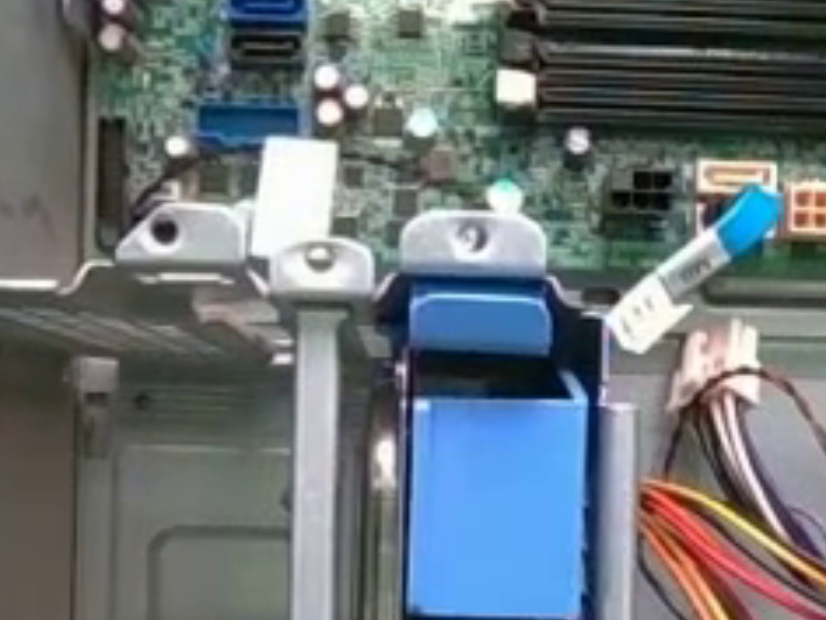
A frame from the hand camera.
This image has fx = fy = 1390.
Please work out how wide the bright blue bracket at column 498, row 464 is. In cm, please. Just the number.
2.1
